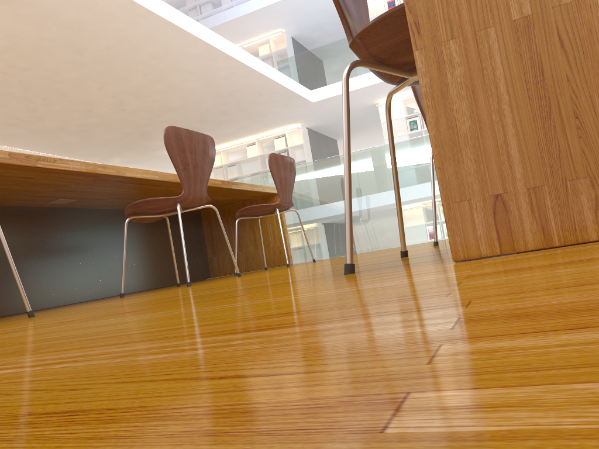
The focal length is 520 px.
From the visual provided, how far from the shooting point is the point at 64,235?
298cm

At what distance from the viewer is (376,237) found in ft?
12.7

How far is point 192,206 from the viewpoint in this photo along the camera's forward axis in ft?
7.85

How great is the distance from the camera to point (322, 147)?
11.6 meters

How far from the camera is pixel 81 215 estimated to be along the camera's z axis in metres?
3.12

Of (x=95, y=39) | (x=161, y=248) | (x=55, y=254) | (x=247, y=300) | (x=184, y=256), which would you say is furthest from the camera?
(x=95, y=39)

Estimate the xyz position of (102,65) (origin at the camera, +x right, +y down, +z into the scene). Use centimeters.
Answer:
(-263, -212, 690)

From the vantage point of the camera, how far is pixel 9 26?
5667 mm

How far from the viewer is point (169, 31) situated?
630 cm

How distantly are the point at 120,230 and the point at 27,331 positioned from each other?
2784mm

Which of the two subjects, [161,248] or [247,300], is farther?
[161,248]

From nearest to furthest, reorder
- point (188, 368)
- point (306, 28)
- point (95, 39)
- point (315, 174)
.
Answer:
point (188, 368), point (315, 174), point (95, 39), point (306, 28)

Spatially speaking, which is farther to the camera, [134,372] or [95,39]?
[95,39]

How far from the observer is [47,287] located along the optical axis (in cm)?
281

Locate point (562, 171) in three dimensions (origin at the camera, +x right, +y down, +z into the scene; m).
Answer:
(0.30, -0.06, 0.58)

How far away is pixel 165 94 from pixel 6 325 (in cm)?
743

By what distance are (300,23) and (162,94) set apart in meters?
3.90

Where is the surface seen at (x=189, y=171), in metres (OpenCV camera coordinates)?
(-0.49, -0.24, 2.31)

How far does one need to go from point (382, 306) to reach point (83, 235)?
10.2 ft

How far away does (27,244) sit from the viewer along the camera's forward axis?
275cm

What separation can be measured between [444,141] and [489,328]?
0.48 meters

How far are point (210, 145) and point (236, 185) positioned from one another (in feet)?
3.11
